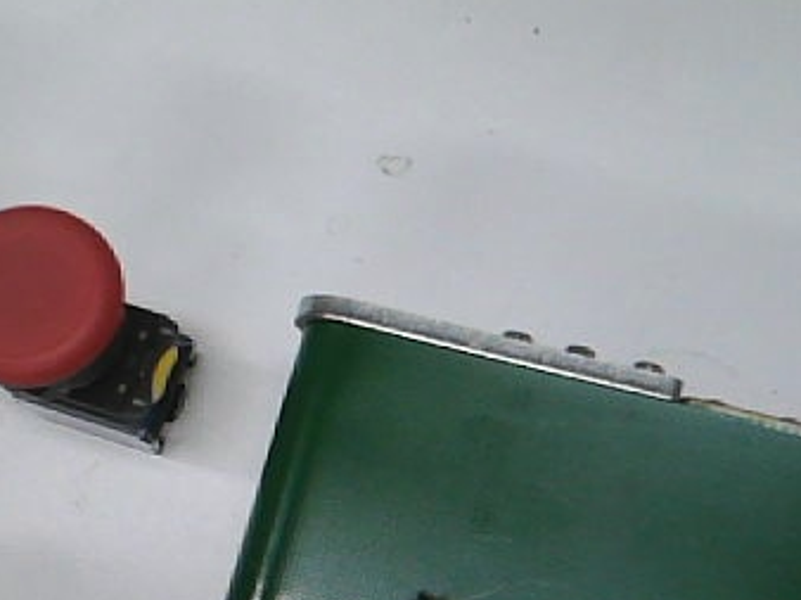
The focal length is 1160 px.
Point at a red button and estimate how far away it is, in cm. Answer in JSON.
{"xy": [27, 292], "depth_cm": 23.6}
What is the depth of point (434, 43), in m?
0.330
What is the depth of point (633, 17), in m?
0.331
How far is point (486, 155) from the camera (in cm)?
32.2
